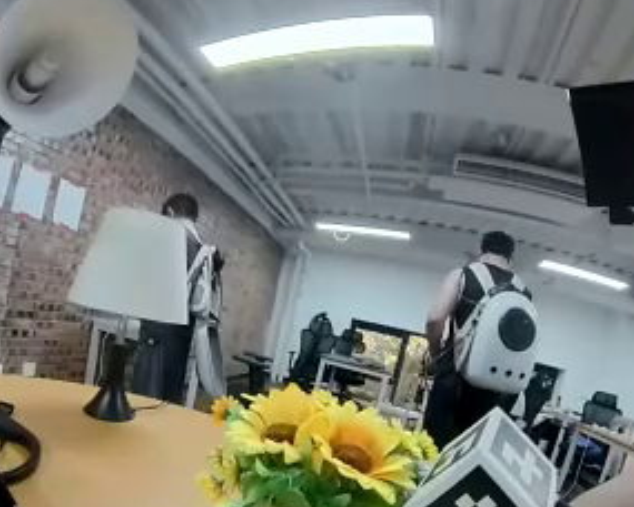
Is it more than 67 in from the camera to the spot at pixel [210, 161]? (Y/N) Y
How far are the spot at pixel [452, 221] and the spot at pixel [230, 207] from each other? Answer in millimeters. 2864 mm
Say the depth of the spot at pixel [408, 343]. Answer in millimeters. 5069 mm
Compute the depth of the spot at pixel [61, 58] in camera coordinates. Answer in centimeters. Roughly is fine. 28 cm
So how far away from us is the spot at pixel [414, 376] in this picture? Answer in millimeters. 4940 mm
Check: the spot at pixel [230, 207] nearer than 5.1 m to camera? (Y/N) Y
